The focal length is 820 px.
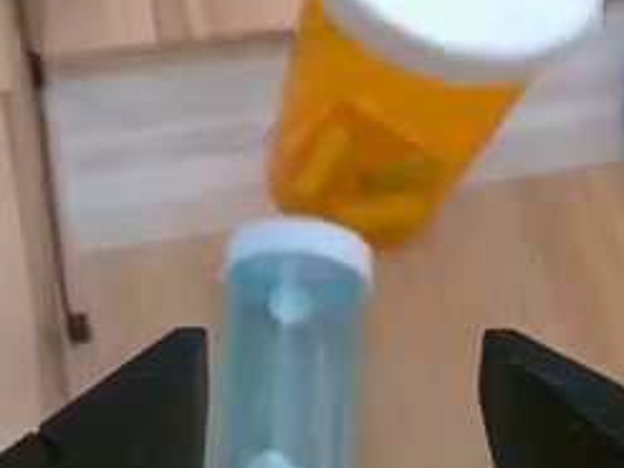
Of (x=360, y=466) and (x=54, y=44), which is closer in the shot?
(x=360, y=466)

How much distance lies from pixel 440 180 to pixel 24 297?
8.08 inches

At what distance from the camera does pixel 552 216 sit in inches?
7.10

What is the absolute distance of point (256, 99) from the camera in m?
0.180

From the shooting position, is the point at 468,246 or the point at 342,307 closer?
the point at 342,307

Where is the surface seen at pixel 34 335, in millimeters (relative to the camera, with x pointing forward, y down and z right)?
(297, 37, -102)

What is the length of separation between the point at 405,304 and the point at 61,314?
179 millimetres

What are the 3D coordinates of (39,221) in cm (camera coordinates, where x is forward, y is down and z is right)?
(31.9, -0.5, -10.8)

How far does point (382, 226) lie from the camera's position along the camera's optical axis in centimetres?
16.2

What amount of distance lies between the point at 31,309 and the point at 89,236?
0.159 meters

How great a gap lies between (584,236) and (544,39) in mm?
78

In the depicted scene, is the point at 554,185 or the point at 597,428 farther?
the point at 554,185

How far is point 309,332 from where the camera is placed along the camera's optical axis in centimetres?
13.7

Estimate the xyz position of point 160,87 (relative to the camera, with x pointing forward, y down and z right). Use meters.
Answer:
(0.177, -0.032, -0.033)

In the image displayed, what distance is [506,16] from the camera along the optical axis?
112 mm

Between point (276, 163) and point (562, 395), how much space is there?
0.092 meters

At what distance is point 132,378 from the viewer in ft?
0.285

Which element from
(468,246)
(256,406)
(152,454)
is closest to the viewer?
(152,454)

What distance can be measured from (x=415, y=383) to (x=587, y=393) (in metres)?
0.072

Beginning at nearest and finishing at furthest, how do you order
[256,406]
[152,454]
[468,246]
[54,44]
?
[152,454] < [256,406] < [468,246] < [54,44]

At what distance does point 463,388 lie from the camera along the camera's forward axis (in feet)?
0.514

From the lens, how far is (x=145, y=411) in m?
0.078

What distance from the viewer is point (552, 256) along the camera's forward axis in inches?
6.89
